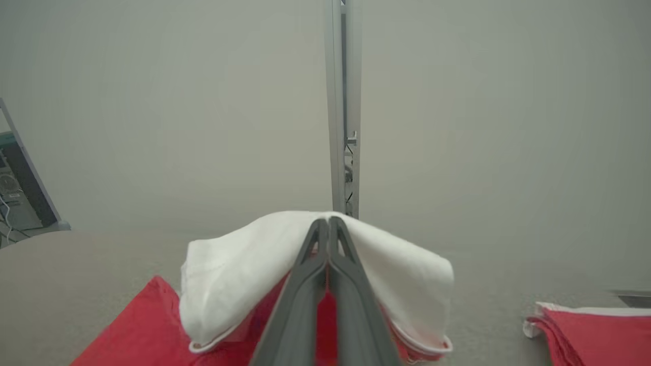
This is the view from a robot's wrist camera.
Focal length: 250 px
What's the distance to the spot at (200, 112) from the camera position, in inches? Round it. It's about 26 in away.
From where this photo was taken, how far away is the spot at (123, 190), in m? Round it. Looks like 0.78 m.
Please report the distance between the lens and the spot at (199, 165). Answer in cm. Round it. It's about 71 cm away.
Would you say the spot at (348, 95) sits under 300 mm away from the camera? nope
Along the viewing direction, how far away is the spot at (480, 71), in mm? Roughly 512 mm.
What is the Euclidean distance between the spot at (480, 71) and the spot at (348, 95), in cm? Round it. About 28 cm apart.
